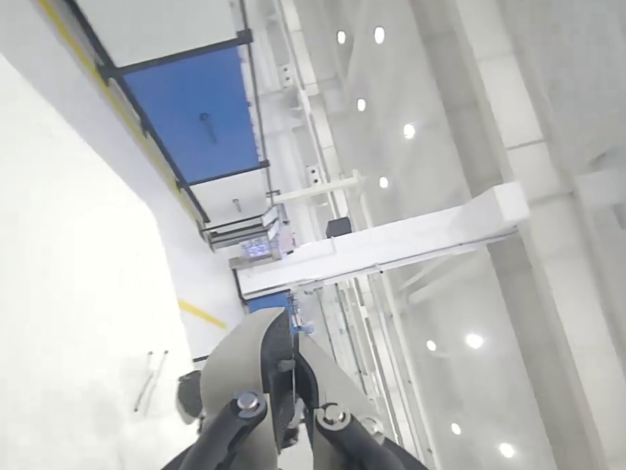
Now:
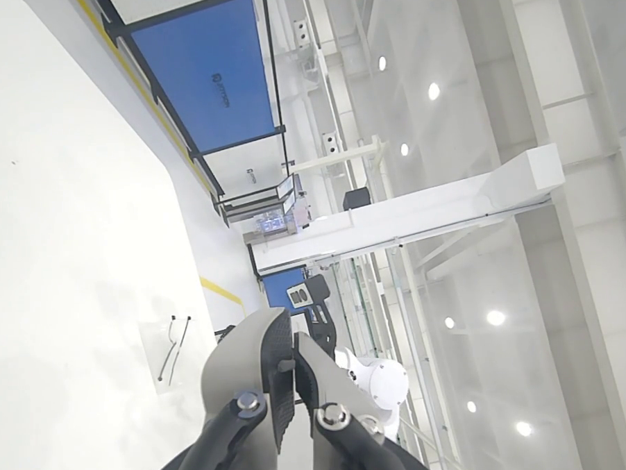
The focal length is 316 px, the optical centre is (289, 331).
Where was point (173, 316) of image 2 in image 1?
[150, 352]
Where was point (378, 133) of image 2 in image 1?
[358, 167]
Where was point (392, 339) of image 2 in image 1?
[376, 361]
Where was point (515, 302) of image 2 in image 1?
[492, 326]
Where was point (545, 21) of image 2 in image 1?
[507, 70]
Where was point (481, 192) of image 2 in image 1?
[453, 224]
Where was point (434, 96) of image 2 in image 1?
[410, 136]
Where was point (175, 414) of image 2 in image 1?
[149, 442]
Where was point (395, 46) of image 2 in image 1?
[372, 90]
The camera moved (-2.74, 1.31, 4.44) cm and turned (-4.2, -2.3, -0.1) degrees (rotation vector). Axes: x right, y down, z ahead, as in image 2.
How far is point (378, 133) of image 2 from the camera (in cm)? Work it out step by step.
Same point in image 1: (358, 167)
Lens distortion: small
Corrected for the turn = (358, 167) rotated by (4.2, 2.3, 0.1) degrees = (375, 135)
Parallax in x = 375 - 378 = -3 px, too small to triangulate
Depth ≈ 451.4 cm
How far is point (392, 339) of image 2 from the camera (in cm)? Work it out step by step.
Same point in image 1: (376, 361)
Lens distortion: small
Corrected for the turn = (376, 361) rotated by (4.2, 2.3, 0.1) degrees = (389, 338)
Parallax in x = 389 - 392 = -3 px, too small to triangulate
Depth ≈ 503.9 cm
